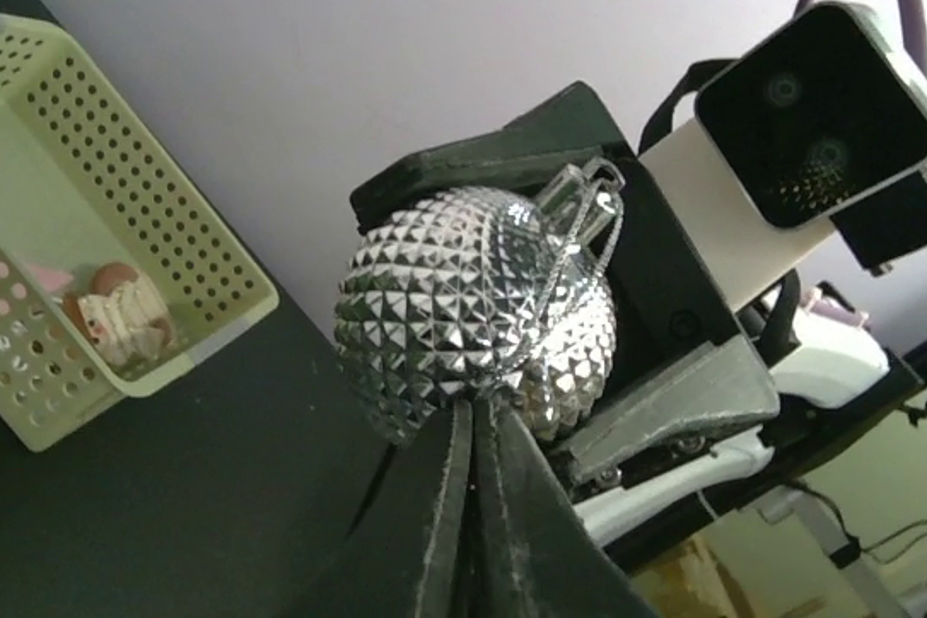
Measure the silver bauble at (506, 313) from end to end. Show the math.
True size ≈ 4.3 cm
Edge pixels: (336, 318), (611, 311)
Apparent size = √((611 - 336)² + (318 - 311)²) = 275 px
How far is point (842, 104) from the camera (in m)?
0.147
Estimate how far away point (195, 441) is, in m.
0.494
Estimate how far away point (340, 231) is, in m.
0.788
